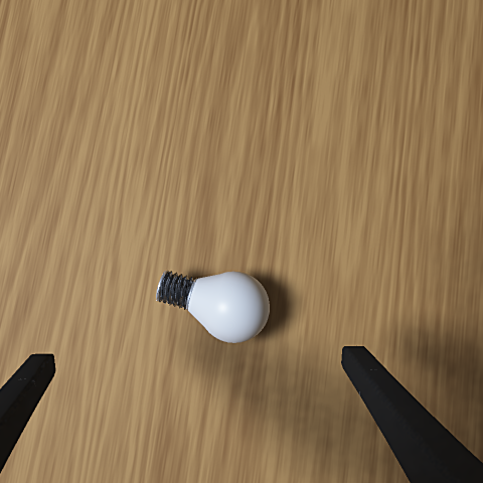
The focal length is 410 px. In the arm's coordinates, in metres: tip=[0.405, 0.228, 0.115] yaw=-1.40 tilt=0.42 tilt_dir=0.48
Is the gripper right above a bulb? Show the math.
Bulb: pixel (219, 302)
Going straight down, the gripper lands at: (216, 341)
Offset right in the image ~ 0.004 m
Offset up in the image ~ 0.017 m
Image right, in the arm's axes = (cos(yaw), sin(yaw)) = (cos(-1.40), sin(-1.40)) = (0.170, -0.985)
Image up, in the arm's axes = (-sin(yaw), cos(yaw)) = (0.985, 0.170)
Move = offset right * image right + offset up * image up = 0.004 * (0.170, -0.985) + 0.017 * (0.985, 0.170) = (0.017, -0.001) m
Goal = tip + move = (0.405, 0.228) + (0.017, -0.001) = (0.422, 0.227) m
Length of the move = sqrt(0.017**2 + (-0.001)**2) = 0.017 m
Lined up (within 0.02 m)? 0.017 < 0.02, so yes
